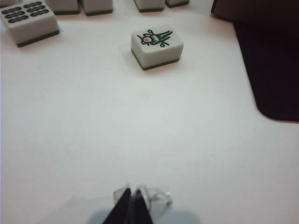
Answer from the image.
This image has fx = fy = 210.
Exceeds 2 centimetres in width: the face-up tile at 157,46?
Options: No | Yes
Yes
